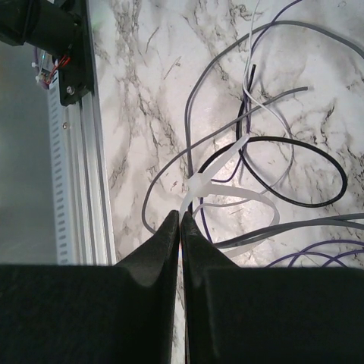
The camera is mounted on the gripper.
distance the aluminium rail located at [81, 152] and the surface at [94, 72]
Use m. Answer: 0.109 metres
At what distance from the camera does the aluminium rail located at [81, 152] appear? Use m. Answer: 0.399 metres
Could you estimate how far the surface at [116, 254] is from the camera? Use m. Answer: 0.333 metres
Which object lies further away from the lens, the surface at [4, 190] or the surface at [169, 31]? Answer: the surface at [4, 190]
